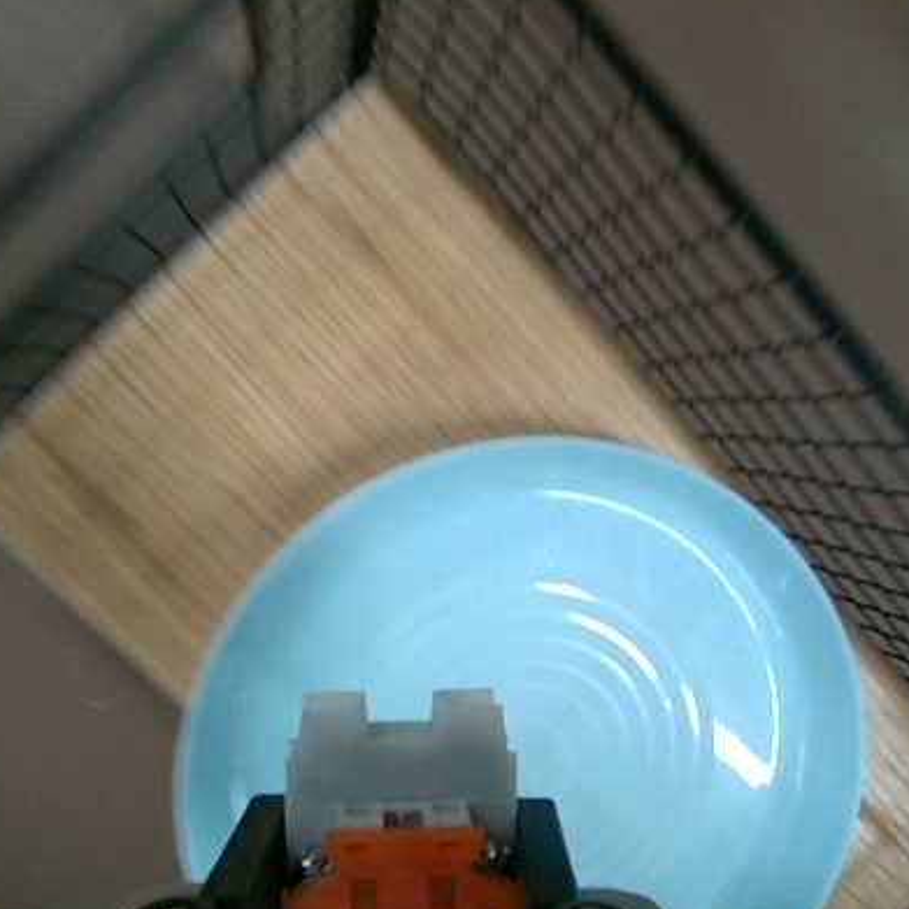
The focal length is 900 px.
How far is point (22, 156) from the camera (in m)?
0.358
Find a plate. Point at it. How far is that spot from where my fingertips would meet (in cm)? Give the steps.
Where the fingertips would meet: pixel (401, 880), depth ≈ 16.4 cm
Plate: pixel (649, 628), depth ≈ 25.4 cm
Ahead = object depth - fingertip depth = 25.4 - 16.4 = 9.0 cm
Right of the fingertips ≈ 6.4 cm
Down from the fingertips ≈ -3.7 cm
Straight-line distance = √(ahead² + right² + down²) = √(9.0² + 6.4² + (-3.7)²) = 11.6 cm
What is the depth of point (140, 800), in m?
0.404
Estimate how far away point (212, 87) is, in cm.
36.4
